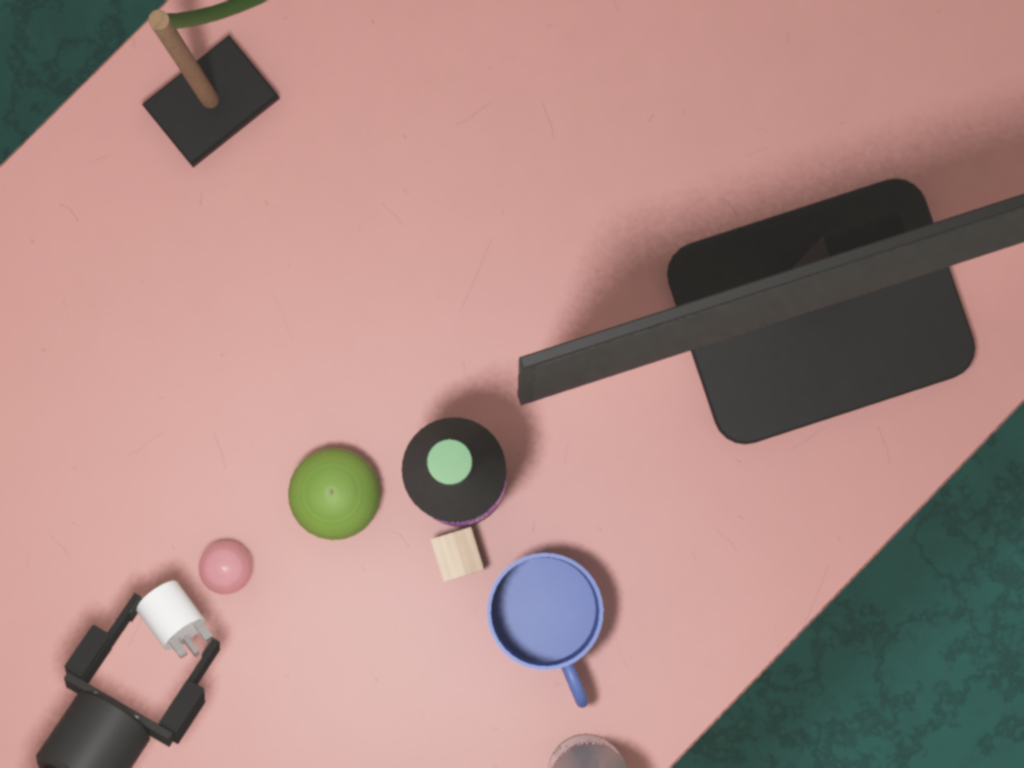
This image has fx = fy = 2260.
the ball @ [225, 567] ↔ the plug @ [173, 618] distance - 0.13 metres
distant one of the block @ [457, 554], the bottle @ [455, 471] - The block
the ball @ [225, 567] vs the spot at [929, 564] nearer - The ball @ [225, 567]
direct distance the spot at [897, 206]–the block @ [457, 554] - 0.46 metres
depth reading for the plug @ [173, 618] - 1.66 metres
